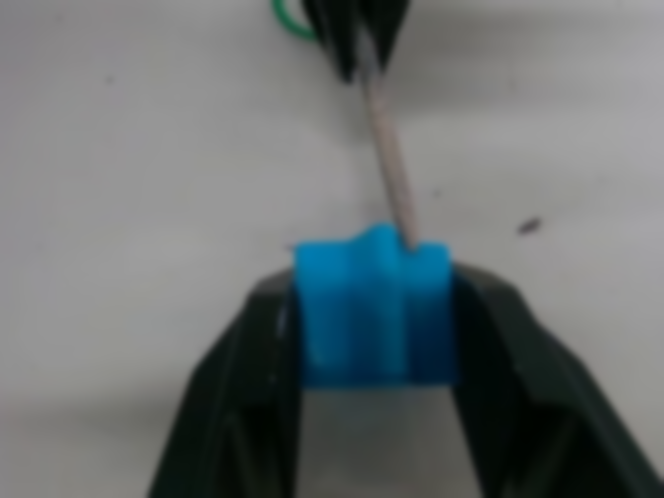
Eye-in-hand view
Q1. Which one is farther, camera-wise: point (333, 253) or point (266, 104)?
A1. point (266, 104)

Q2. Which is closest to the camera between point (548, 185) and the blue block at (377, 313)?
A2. blue block at (377, 313)

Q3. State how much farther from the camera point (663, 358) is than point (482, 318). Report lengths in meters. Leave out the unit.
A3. 0.029

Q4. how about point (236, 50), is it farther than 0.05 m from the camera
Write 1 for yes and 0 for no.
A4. 1

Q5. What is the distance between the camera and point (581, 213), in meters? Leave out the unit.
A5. 0.110

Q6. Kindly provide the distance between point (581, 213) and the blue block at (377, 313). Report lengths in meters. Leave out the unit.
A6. 0.071

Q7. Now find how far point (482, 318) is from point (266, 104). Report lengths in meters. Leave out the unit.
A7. 0.083

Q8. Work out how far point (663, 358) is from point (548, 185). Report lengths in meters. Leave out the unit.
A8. 0.050

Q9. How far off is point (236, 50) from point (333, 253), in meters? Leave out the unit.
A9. 0.078

